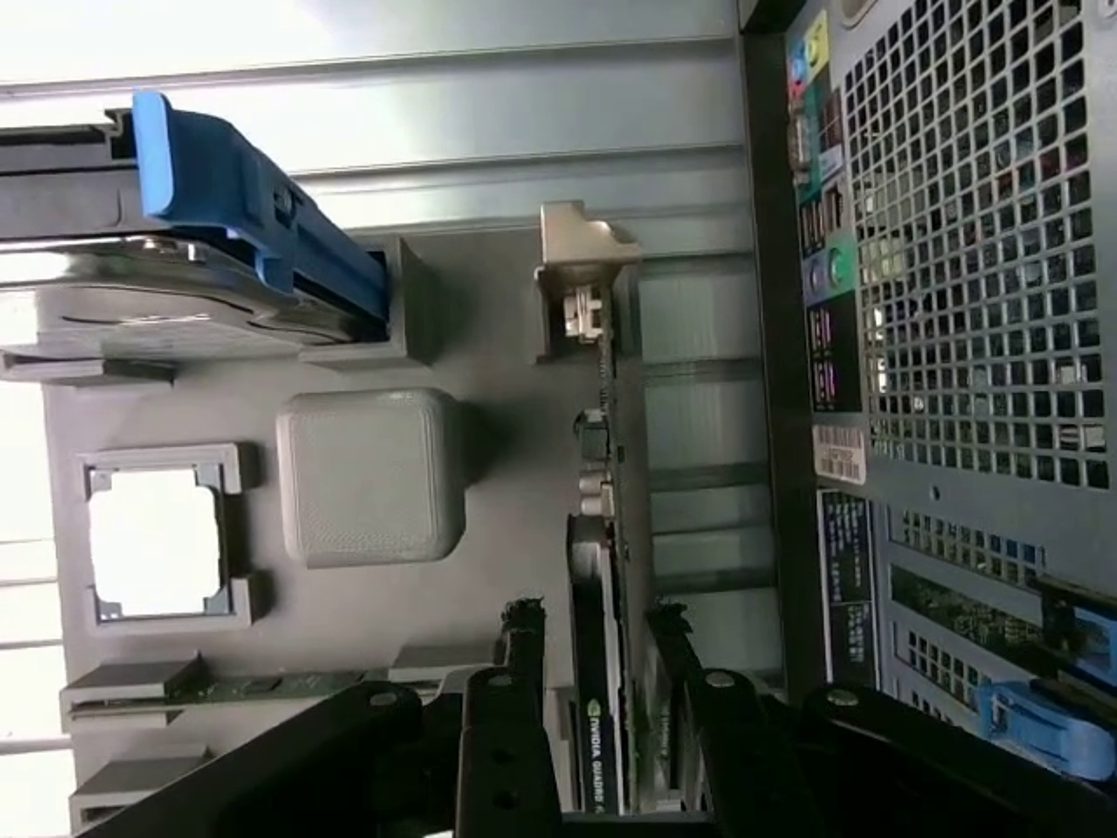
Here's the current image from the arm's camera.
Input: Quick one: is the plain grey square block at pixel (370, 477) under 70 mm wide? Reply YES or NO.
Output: YES
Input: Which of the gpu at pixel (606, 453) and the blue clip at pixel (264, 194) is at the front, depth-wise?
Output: blue clip
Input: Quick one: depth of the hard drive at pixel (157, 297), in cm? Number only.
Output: 12.4
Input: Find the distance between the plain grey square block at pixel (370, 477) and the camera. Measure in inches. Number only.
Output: 4.3
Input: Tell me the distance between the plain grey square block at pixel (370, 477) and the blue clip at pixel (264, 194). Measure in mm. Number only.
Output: 50
